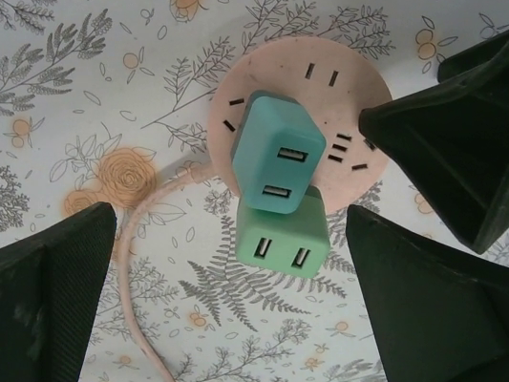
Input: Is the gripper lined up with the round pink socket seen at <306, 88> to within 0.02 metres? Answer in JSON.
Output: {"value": false}
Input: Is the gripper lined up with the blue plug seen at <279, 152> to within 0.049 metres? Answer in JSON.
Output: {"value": true}
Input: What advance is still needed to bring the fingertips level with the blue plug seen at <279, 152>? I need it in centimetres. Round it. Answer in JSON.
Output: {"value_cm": 2}
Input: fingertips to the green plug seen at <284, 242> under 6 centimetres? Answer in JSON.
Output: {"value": true}
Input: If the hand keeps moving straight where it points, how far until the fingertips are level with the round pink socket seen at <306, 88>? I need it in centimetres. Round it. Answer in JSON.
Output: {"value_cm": 7}
